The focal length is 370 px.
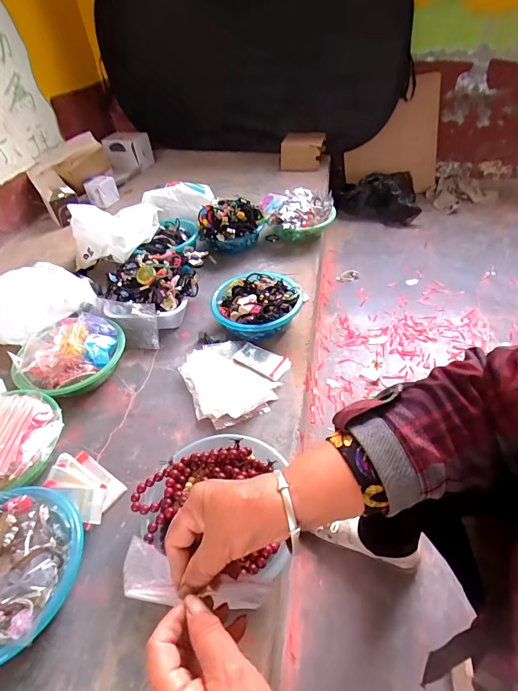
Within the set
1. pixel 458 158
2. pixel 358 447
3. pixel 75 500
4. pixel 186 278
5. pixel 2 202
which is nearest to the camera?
pixel 358 447

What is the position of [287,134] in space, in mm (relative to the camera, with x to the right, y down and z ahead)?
(155, -1149, 1992)

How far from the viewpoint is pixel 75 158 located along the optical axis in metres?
1.494

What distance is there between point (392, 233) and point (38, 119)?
5.465 feet

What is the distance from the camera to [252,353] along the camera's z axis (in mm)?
886

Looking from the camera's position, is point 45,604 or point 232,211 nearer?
point 45,604

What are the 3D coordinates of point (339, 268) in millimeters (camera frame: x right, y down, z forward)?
(314, -301, 1425)

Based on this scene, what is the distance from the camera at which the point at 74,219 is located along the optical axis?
43.58 inches

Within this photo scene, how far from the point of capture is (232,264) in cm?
119.8

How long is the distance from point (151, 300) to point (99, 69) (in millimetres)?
2032

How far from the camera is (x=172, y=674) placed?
0.234m

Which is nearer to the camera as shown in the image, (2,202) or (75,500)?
(75,500)

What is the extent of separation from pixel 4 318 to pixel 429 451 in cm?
99.1

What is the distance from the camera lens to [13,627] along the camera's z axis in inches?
17.69

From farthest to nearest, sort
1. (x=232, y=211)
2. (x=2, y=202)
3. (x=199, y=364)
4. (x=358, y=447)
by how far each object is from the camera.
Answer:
(x=2, y=202), (x=232, y=211), (x=199, y=364), (x=358, y=447)

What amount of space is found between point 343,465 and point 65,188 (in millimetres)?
1677

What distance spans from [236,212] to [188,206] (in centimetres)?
25.0

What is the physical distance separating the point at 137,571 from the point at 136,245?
1.007 m

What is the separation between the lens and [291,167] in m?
1.778

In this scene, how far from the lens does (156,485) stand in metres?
0.583

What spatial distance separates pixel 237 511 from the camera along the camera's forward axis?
0.276 metres

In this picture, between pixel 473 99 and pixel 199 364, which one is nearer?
pixel 199 364

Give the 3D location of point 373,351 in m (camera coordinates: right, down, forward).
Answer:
(0.351, 0.018, 1.124)
